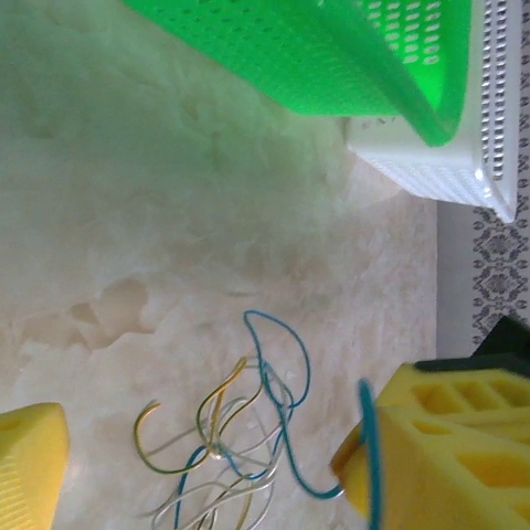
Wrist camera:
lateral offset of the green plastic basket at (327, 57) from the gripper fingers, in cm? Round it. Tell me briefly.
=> 5 cm to the right, roughly.
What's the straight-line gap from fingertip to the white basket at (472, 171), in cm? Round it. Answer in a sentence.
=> It's 28 cm.
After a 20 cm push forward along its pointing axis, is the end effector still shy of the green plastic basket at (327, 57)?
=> no
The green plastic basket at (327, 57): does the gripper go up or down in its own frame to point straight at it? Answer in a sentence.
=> It's up in the gripper's frame.
